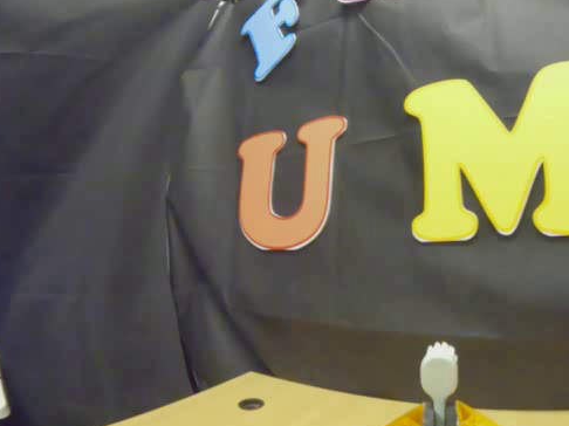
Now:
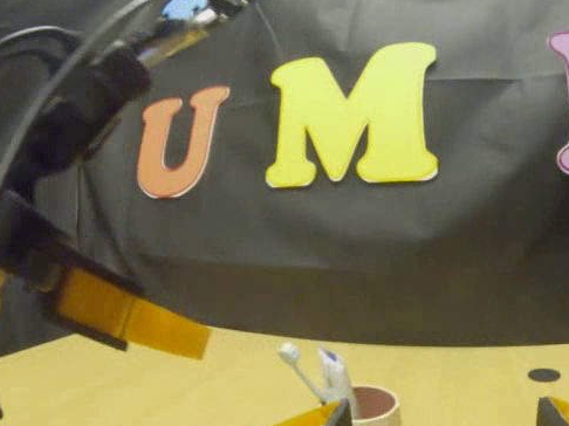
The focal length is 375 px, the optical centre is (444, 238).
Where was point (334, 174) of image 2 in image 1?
[503, 226]
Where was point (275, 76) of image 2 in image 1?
[409, 103]
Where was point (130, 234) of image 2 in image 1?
[237, 289]
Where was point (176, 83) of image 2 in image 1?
[274, 114]
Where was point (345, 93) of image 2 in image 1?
[507, 123]
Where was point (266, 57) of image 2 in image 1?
[389, 81]
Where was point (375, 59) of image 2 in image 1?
[538, 80]
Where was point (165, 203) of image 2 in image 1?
[280, 255]
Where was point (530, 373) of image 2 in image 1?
out of view
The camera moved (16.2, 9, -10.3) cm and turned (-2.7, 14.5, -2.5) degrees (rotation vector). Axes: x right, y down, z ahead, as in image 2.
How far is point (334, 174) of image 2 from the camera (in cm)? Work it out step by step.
In image 1: (503, 226)
Lens distortion: too large to triangulate
Depth by eye ≈ 70.1 cm
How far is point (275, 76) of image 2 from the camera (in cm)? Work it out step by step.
In image 1: (409, 103)
Lens distortion: too large to triangulate
Depth by eye ≈ 71.3 cm
